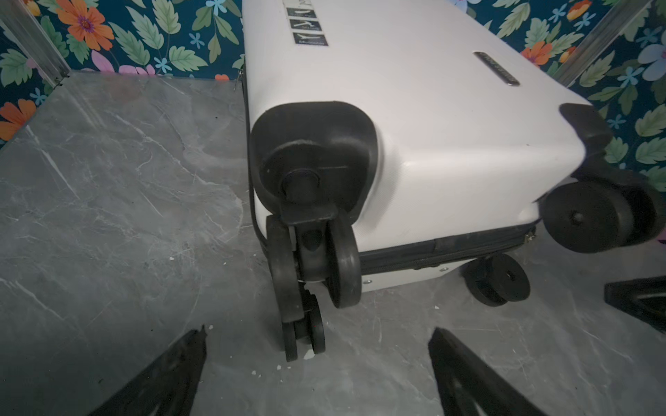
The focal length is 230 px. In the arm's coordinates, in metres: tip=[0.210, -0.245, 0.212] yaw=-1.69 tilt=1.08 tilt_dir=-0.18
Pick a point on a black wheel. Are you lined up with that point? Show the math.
Black wheel: at (343, 282)
Going straight down, the gripper lands at: (296, 371)
Gap right in the image: about 0.014 m
Gap up in the image: about 0.027 m
Image right, in the arm's axes = (cos(yaw), sin(yaw)) = (cos(-1.69), sin(-1.69)) = (-0.119, -0.993)
Image up, in the arm's axes = (-sin(yaw), cos(yaw)) = (0.993, -0.119)
Move = gap right * image right + gap up * image up = 0.014 * (-0.119, -0.993) + 0.027 * (0.993, -0.119) = (0.025, -0.017) m
New position = tip + move = (0.210, -0.245) + (0.025, -0.017) = (0.235, -0.262) m
Length of the move = sqrt(0.025^2 + (-0.017)^2) = 0.030 m
Lined up (within 0.02 m)? 0.030 >= 0.02, so no
